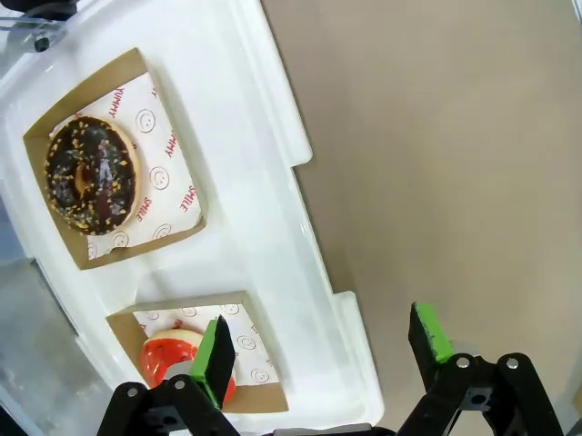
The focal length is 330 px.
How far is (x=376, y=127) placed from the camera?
0.731ft

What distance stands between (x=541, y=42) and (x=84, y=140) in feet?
1.275

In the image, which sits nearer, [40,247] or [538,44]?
[538,44]

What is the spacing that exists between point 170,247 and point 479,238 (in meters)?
0.257

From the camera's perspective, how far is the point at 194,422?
0.083 meters

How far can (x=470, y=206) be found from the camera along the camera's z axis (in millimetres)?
241

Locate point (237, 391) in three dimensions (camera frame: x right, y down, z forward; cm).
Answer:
(-4.5, 16.1, 28.9)

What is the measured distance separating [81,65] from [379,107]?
22.8cm

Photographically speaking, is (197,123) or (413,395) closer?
(197,123)

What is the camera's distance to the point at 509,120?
21.7 centimetres

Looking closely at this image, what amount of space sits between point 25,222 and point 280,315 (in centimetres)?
25.6

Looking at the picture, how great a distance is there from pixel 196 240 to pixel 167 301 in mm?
63

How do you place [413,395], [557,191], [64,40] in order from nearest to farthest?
[64,40]
[557,191]
[413,395]

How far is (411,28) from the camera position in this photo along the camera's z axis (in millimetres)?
198

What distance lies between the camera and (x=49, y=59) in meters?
0.198

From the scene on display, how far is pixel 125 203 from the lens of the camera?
22.3cm

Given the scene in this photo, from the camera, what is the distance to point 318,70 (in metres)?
0.210

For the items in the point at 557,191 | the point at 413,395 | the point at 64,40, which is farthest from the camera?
the point at 413,395

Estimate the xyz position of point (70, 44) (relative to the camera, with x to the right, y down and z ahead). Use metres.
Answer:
(-0.166, -0.141, 0.190)

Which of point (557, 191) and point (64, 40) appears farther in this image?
point (557, 191)

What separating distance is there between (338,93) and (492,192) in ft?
0.499

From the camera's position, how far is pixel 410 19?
0.641ft

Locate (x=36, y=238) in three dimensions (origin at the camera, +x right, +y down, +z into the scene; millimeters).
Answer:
(-234, 13, 250)
